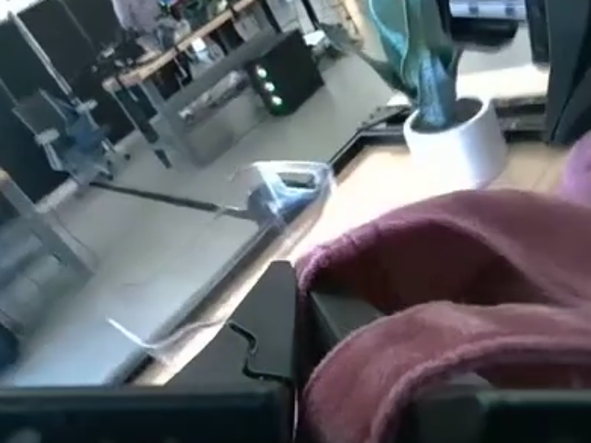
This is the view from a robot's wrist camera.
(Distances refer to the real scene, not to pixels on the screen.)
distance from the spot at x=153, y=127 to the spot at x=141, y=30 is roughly 72 cm
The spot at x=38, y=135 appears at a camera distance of 361 cm.
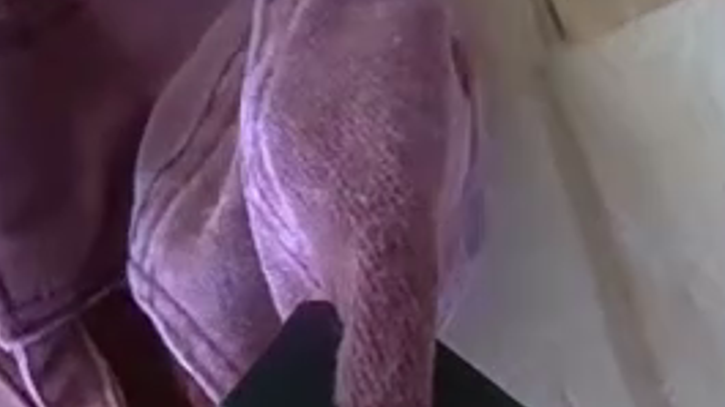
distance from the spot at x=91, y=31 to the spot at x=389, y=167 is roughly 11 cm
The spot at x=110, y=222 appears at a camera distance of 18 cm.
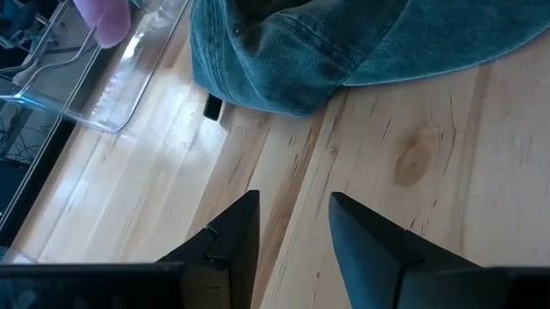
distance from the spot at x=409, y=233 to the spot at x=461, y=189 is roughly 10 cm
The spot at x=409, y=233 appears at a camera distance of 7 cm.
